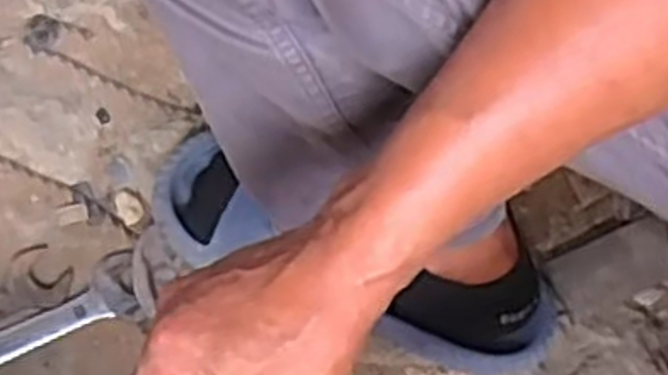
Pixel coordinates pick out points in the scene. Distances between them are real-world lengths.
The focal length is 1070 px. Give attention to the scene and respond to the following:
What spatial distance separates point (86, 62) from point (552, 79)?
0.524 meters

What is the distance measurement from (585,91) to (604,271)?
0.443 meters

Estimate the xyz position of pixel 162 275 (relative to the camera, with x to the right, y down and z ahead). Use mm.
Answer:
(-125, 64, 770)

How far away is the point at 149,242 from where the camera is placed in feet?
2.538

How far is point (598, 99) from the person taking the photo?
400mm

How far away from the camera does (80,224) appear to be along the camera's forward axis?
2.603ft

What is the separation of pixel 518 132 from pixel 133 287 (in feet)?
1.456

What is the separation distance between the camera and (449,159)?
0.411 meters

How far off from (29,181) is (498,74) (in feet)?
1.642

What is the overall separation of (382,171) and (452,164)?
0.028 meters

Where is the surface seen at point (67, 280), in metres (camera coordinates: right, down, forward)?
(-0.199, 0.070, 0.781)

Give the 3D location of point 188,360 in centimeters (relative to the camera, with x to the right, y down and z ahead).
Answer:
(-5.8, 6.9, 42.2)

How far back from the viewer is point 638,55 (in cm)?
39.2

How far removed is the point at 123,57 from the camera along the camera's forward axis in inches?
33.44

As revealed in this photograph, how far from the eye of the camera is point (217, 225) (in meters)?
0.738

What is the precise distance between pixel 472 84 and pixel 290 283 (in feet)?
0.342

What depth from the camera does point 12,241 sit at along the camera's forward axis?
790mm

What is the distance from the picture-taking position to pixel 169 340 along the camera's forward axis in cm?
42.6
